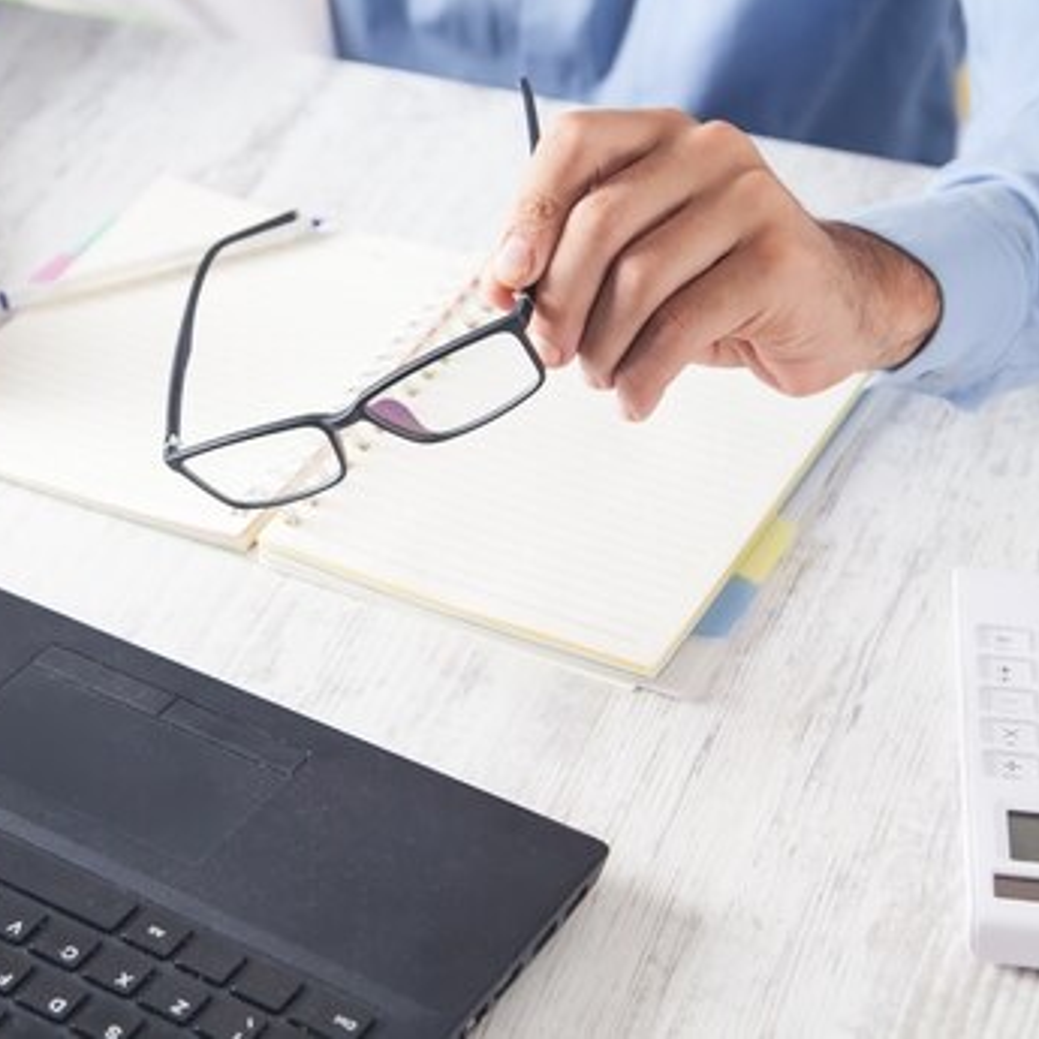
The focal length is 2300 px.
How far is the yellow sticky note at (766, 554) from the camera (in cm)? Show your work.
Edges: (790, 520), (746, 580)
Physical size ≈ 3.0 cm
Size in the image = sqrt((790 - 746)^2 + (580 - 520)^2) = 74 px
Distance from the camera = focal length * physical size / size in the image = 2300 * 3.0 / 74 = 93.2 cm
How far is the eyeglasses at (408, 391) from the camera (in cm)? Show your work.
Edges: (170, 364), (546, 367)
Physical size ≈ 15.9 cm
Size in the image = sqrt((546 - 170)^2 + (367 - 364)^2) = 376 px
Distance from the camera = focal length * physical size / size in the image = 2300 * 15.9 / 376 = 97.3 cm
